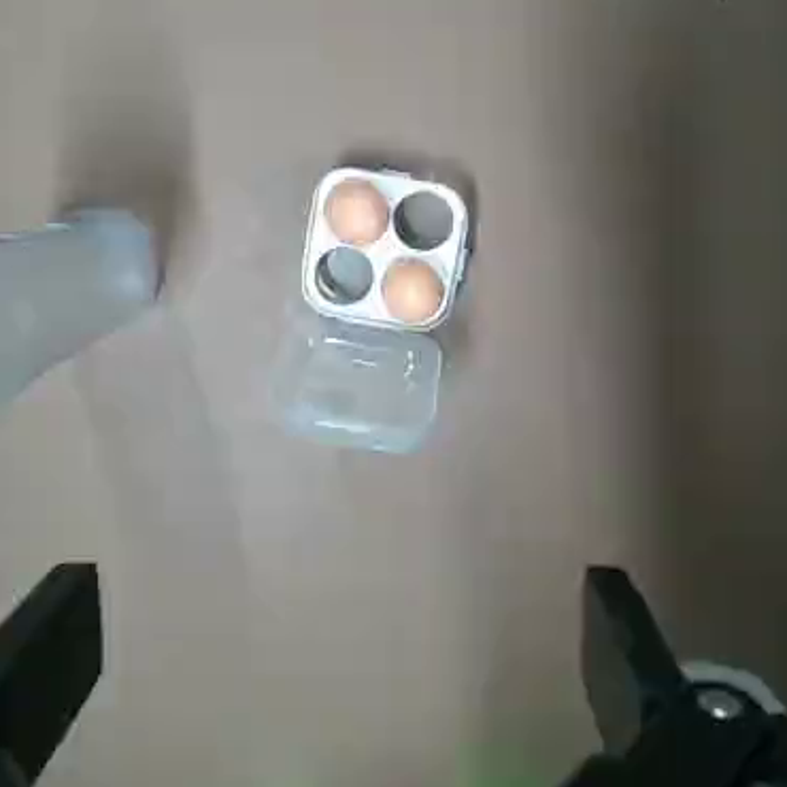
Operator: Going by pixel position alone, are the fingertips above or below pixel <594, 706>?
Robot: above
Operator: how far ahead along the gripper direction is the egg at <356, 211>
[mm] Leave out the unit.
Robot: 401
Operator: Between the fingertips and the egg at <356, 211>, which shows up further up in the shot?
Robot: the egg at <356, 211>
